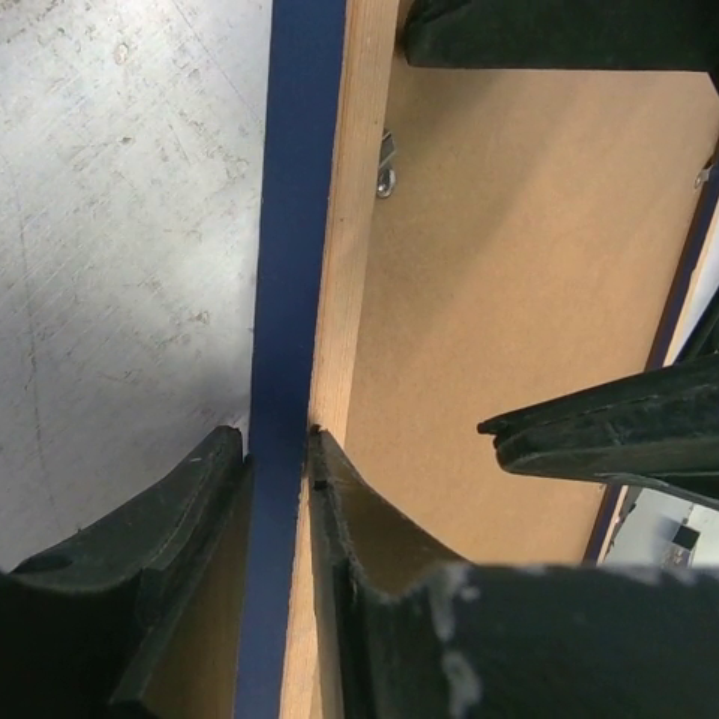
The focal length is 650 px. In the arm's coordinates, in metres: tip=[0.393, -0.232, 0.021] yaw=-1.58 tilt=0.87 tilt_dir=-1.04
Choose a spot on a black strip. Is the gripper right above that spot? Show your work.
Black strip: at (712, 193)
Going straight down, the gripper lands at: (272, 440)
Gap right in the picture ≈ 0.344 m
Gap up in the picture ≈ 0.004 m
Picture right, in the arm's axes = (cos(yaw), sin(yaw)) = (cos(-1.58), sin(-1.58)) = (-0.009, -1.000)
Picture up, in the arm's axes = (-sin(yaw), cos(yaw)) = (1.000, -0.009)
Move = gap right × picture right + gap up × picture up = 0.344 × (-0.009, -1.000) + 0.004 × (1.000, -0.009) = (0.001, -0.344) m
Goal = tip + move = (0.393, -0.232) + (0.001, -0.344) = (0.394, -0.576) m
Length of the move = √(0.001² + (-0.344)²) = 0.344 m
Lined up (within 0.02 m)? 0.344 ≥ 0.02, so no
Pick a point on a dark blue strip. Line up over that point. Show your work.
Dark blue strip: at (306, 48)
Going straight down, the gripper lands at: (272, 440)
Gap right in the picture ≈ 0.011 m
Gap up in the picture ≈ 0.081 m
Picture right, in the arm's axes = (cos(yaw), sin(yaw)) = (cos(-1.58), sin(-1.58)) = (-0.009, -1.000)
Picture up, in the arm's axes = (-sin(yaw), cos(yaw)) = (1.000, -0.009)
Move = gap right × picture right + gap up × picture up = 0.011 × (-0.009, -1.000) + 0.081 × (1.000, -0.009) = (0.081, -0.012) m
Goal = tip + move = (0.393, -0.232) + (0.081, -0.012) = (0.474, -0.244) m
Length of the move = √(0.081² + (-0.012)²) = 0.082 m
Lined up before the move (within 0.02 m)? 0.082 ≥ 0.02, so no
